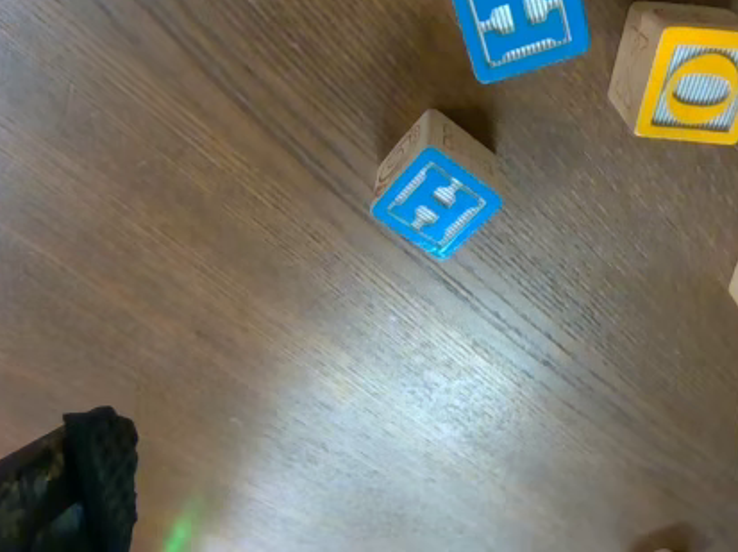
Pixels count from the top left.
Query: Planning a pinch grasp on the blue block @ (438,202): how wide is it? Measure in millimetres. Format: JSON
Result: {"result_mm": 30}
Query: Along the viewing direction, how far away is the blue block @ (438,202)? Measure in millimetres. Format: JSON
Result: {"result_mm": 175}
